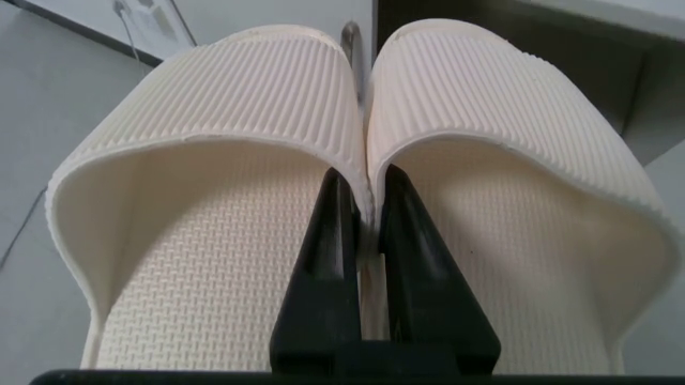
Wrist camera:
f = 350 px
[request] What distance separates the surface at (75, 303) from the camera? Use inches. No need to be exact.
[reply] 34 inches
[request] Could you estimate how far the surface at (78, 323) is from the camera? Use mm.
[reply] 830 millimetres
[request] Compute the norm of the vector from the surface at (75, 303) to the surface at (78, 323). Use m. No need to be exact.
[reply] 0.05 metres
